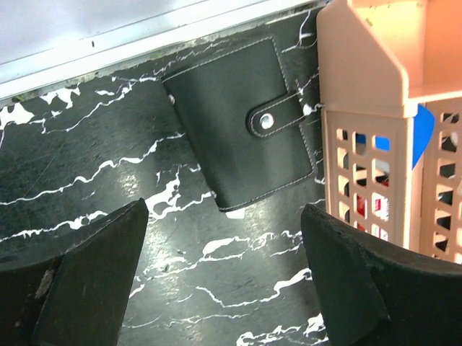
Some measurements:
From the end effector fingertips to the card holder located at (238, 109) it is seven centimetres.
